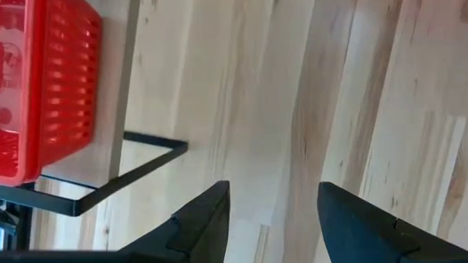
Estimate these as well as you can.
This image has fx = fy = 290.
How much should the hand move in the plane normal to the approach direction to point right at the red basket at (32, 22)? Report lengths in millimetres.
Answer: It's 111 millimeters to the left and 64 millimeters up.
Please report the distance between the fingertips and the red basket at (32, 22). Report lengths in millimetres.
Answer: Estimated at 136 millimeters.
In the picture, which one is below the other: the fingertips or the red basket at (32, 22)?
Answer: The fingertips appear below the red basket at (32, 22) in the picture.
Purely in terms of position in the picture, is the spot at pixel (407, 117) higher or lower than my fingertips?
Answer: In the picture, the spot at pixel (407, 117) appears higher than the fingertips.
